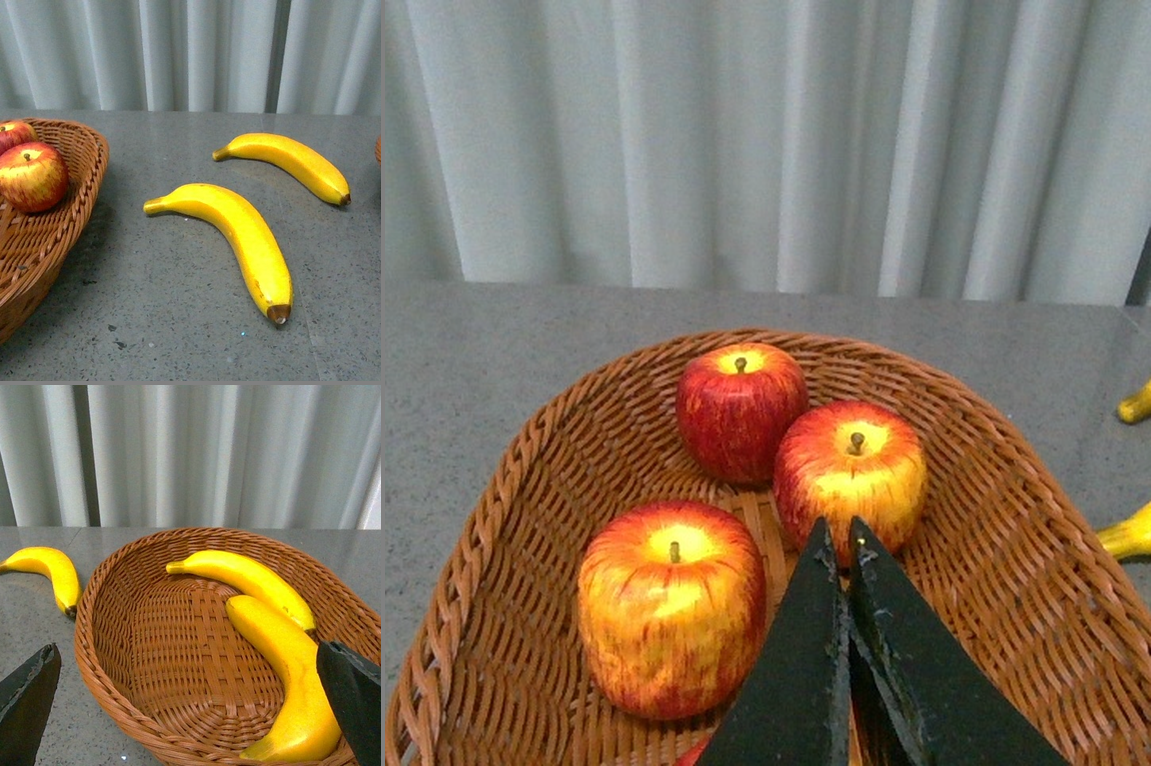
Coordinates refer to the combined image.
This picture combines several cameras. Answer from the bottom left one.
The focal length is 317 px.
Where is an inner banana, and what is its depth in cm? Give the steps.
Pixel: (248, 580)
Edge pixels: (189, 557), (310, 608)
Size in pixels = √((310 - 189)² + (608 - 557)²) = 131 px
True size ≈ 15.8 cm
Distance from the camera = focal length · true size / size in pixels = 317 · 15.8 / 131 = 38.2 cm
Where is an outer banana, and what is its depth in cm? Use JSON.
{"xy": [286, 678], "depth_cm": 24.5}
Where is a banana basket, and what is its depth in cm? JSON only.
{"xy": [113, 646], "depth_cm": 29.3}
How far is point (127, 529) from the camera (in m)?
0.63
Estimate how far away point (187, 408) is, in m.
0.56
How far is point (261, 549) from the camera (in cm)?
40.6
